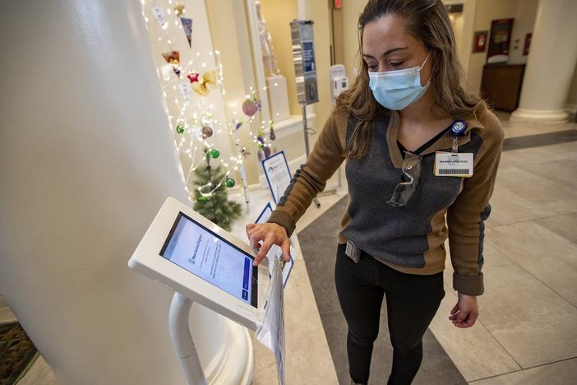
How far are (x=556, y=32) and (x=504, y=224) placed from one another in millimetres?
4788

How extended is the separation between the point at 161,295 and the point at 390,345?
1288 mm

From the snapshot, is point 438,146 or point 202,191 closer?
point 438,146

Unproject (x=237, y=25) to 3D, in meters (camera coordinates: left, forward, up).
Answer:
(0.51, 3.12, 1.70)

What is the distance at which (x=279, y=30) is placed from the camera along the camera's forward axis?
429cm

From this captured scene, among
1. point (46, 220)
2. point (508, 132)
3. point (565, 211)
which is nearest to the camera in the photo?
point (46, 220)

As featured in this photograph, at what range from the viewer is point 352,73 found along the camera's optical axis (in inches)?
203

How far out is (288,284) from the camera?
228 cm

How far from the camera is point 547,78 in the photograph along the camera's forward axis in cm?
569

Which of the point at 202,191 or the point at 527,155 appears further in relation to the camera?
the point at 527,155

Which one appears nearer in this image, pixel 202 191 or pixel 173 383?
pixel 173 383

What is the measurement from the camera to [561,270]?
7.02 ft

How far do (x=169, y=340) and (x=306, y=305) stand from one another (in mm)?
1108

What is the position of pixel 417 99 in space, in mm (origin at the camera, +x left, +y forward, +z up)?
(-367, 874, 262)

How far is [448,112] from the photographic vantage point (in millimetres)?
833

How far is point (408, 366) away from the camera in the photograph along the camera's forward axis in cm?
117

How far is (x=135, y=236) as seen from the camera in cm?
95

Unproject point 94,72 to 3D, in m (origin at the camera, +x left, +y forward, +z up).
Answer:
(0.50, 0.79, 0.31)

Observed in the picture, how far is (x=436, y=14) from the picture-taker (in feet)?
2.45

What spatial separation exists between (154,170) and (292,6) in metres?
3.92

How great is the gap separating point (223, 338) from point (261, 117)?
105 inches

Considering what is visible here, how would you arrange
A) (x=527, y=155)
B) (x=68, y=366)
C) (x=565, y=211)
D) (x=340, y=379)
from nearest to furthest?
(x=68, y=366), (x=340, y=379), (x=565, y=211), (x=527, y=155)

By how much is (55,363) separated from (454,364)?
1.72m
